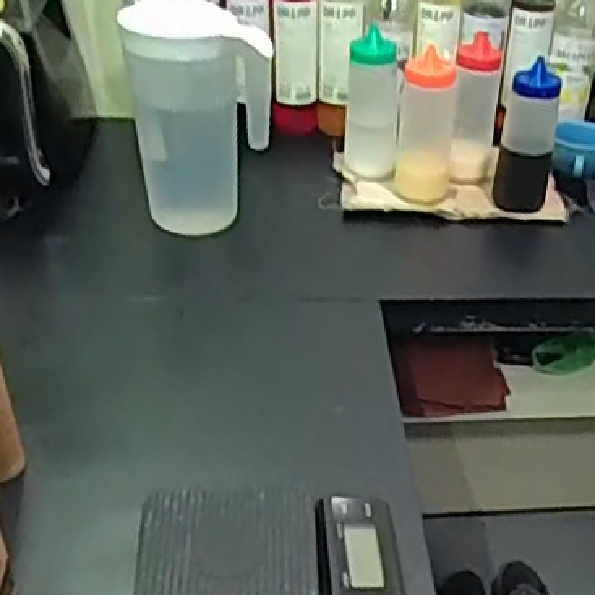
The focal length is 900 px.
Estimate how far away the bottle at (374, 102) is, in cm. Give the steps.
Edge pixels: (375, 24), (365, 179)
Actual span: about 20.5 cm
Span in the image = sqrt((375 - 365)^2 + (179 - 24)^2) = 155 px
Depth = focal length * actual span / span in the image = 900 * 20.5 / 155 = 119.0 cm
